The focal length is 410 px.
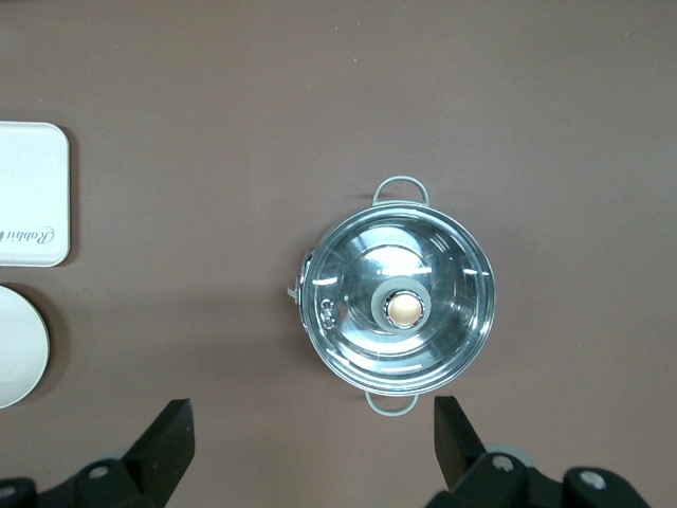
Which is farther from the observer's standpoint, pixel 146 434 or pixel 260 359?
pixel 260 359

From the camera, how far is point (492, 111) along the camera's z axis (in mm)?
618

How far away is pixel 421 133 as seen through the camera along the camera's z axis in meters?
0.621

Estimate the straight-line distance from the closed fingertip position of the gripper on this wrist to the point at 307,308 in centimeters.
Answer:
41.5

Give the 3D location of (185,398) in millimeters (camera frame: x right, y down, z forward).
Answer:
(-247, 227, 646)

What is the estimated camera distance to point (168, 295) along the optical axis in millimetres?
638

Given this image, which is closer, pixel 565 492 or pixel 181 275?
pixel 565 492

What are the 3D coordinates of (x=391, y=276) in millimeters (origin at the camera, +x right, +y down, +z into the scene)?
(70, 29, 566)

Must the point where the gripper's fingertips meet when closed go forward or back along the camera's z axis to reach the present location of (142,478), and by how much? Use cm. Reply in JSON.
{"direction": "back", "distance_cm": 5.1}

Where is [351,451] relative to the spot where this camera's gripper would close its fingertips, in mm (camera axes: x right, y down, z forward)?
(27, 251, 483)

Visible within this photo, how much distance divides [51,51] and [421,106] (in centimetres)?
57.1

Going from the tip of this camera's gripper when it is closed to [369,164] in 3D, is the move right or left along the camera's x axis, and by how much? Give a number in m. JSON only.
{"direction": "right", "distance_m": 0.054}

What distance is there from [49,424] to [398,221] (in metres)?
0.640

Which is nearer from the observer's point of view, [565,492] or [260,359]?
[565,492]

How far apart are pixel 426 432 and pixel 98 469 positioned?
616mm

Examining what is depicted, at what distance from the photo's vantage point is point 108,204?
0.631 m

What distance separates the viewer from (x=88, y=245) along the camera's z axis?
2.083 feet

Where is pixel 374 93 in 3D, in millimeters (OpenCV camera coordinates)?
(51, -246, 619)

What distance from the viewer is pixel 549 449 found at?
2.107 feet

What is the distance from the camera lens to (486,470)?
101 millimetres

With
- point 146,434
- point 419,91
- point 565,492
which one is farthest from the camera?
point 419,91

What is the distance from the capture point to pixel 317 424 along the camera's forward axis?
645mm

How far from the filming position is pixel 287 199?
629 millimetres

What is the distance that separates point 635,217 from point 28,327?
37.89 inches

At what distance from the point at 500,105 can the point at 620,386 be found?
1.565 ft

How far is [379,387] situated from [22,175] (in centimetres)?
63.0

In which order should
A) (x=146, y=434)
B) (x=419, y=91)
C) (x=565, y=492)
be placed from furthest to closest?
1. (x=419, y=91)
2. (x=146, y=434)
3. (x=565, y=492)
